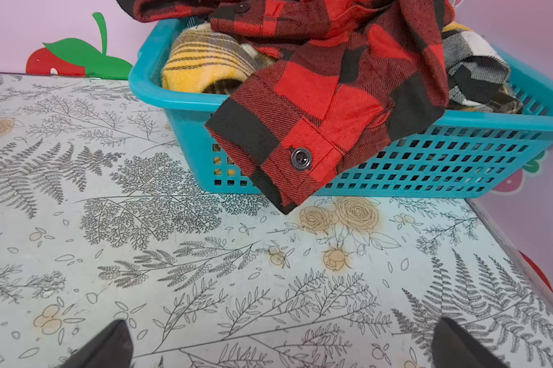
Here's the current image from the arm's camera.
Relative to the blue basket located at [455, 159], the gripper is on the left.
compared to the shirt located at [349, 11], the blue basket located at [455, 159] is more to the right in this shot.
best vertical move in the frame to get closer to the shirt located at [349, 11]: up
